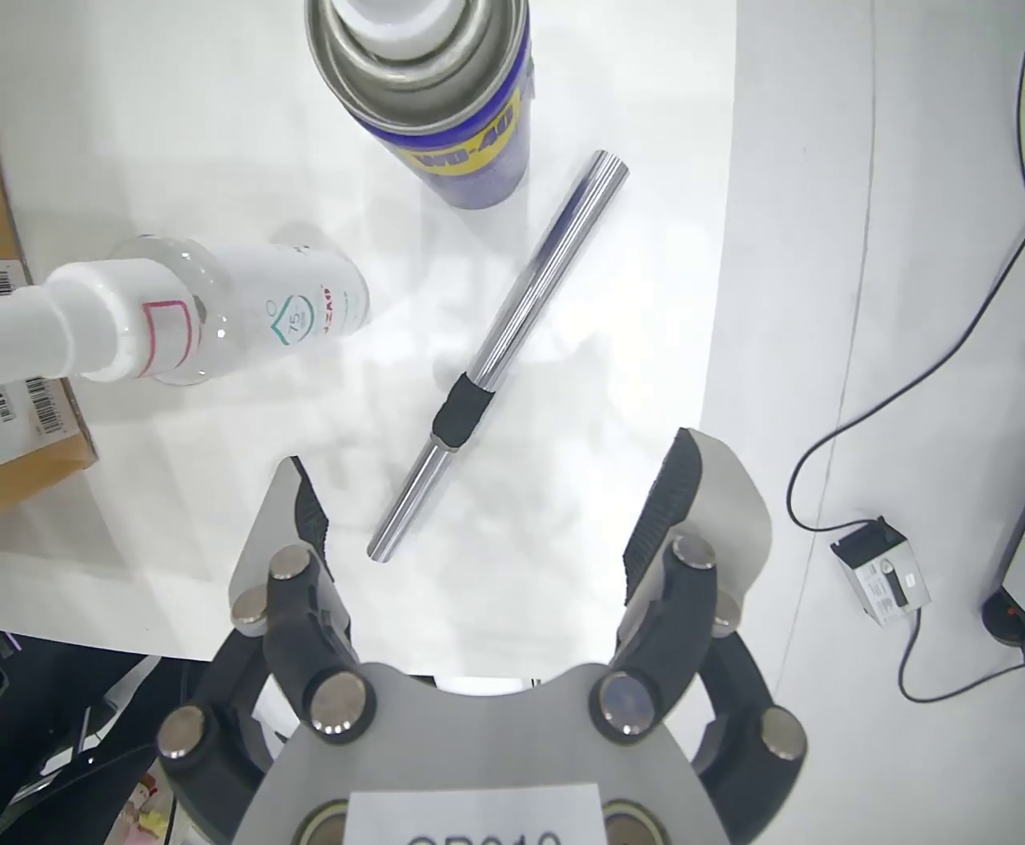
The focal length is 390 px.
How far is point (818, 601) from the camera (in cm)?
90.5
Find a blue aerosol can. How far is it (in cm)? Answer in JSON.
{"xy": [447, 104], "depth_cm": 7.4}
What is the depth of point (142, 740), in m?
0.625
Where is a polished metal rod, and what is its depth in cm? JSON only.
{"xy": [544, 263], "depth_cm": 16.2}
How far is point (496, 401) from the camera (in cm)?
19.8
